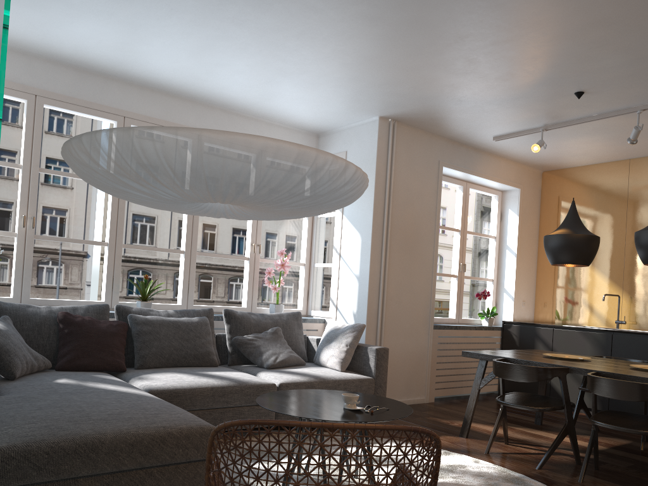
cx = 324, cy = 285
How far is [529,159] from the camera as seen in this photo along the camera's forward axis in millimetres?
6521

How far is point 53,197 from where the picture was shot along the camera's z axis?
53466mm

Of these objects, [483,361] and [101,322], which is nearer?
[101,322]

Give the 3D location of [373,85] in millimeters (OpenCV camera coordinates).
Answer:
(401, -1630, 4577)

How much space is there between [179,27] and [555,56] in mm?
2562

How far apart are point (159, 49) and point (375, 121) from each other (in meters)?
2.12

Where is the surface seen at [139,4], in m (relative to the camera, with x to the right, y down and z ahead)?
(-1.15, -1.75, 3.49)

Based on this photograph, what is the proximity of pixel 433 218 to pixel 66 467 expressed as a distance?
14.6 ft

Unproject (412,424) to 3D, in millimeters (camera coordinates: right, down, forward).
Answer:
(755, 1190, 4785)

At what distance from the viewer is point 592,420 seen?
3453mm

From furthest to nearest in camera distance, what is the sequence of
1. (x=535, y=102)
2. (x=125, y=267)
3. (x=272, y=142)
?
(x=125, y=267) → (x=535, y=102) → (x=272, y=142)

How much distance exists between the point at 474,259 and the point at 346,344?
49.1 meters

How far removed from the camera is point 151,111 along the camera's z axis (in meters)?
4.95

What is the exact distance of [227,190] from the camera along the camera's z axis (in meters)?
2.36

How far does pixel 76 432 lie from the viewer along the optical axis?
2322mm

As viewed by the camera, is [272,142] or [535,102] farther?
[535,102]

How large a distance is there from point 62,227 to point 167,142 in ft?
188

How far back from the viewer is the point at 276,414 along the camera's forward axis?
4.02m

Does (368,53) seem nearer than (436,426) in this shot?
Yes

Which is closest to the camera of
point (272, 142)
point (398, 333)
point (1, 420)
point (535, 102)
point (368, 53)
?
point (272, 142)

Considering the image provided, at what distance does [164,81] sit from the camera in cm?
477

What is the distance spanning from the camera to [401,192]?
18.2ft

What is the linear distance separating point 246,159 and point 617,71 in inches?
126
